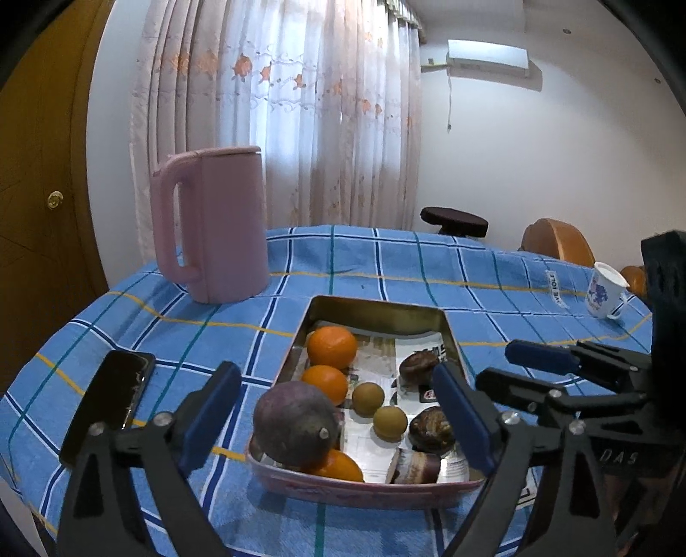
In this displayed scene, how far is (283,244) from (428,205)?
2.367m

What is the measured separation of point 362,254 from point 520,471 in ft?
1.364

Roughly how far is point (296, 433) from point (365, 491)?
0.054 m

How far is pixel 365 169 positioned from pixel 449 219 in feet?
2.576

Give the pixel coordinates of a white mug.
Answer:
(607,291)

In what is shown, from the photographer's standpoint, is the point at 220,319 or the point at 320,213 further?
the point at 320,213

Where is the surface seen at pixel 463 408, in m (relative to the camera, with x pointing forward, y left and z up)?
(0.074, -0.043, -0.039)

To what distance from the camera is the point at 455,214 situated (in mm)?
2020

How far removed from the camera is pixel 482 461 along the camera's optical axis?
0.055 m

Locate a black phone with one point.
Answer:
(112, 403)

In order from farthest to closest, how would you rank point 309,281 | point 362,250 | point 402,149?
point 402,149
point 362,250
point 309,281

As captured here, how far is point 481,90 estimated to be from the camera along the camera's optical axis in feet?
5.376

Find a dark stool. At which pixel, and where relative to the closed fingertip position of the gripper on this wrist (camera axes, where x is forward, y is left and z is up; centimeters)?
(455, 221), offset (175.0, -95.1, 60.8)

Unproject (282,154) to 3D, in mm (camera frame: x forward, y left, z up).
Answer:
(1096, 252, 657)

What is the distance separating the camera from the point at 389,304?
28.0cm

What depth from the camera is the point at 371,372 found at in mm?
248

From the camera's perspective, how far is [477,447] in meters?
0.060

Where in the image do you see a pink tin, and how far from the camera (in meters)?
(373,307), 0.286 meters

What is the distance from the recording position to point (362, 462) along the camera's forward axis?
0.536 feet

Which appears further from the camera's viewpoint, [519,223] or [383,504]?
[519,223]

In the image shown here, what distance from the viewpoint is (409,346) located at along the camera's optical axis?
281mm

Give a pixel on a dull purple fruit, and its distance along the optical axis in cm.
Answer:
(296,424), 11.6 cm

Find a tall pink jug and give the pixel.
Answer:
(215, 223)
